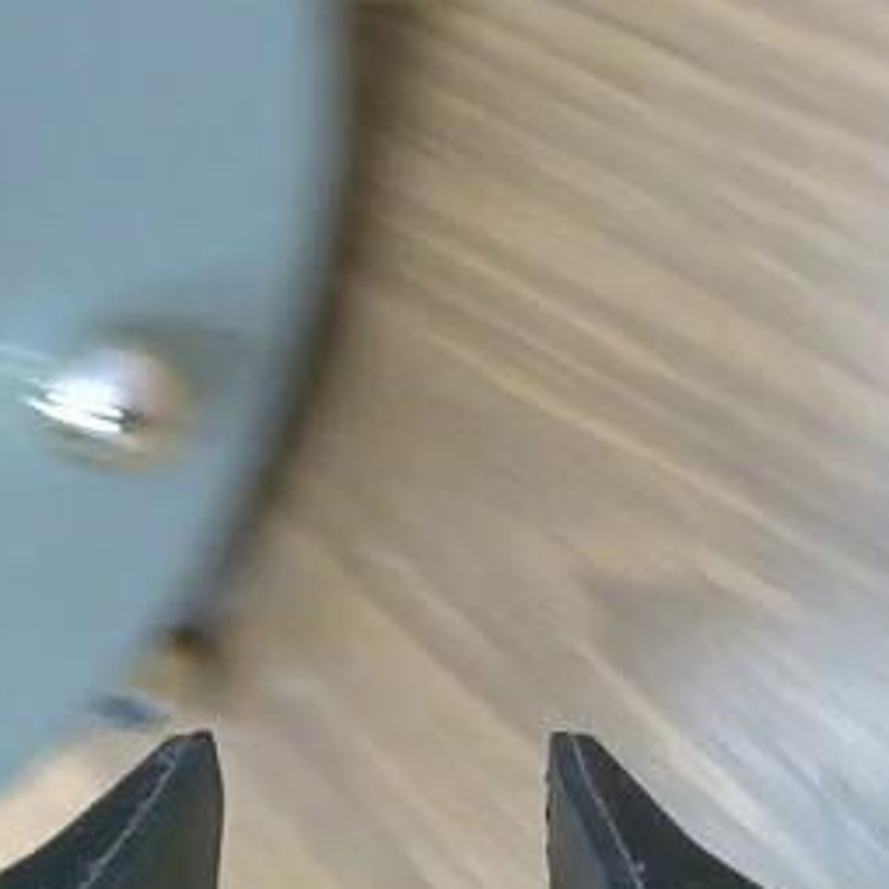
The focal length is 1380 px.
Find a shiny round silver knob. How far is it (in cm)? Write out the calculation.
Pixel: (113, 400)
Edges: (72, 452), (166, 358)
Size in the image = sqrt((166 - 72)^2 + (452 - 358)^2) = 133 px
Physical size: about 2.2 cm
Distance from the camera = focal length * physical size / size in the image = 1380 * 2.2 / 133 = 22.8 cm
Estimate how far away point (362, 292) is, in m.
0.263
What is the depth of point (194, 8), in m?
0.206
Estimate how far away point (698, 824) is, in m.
0.212
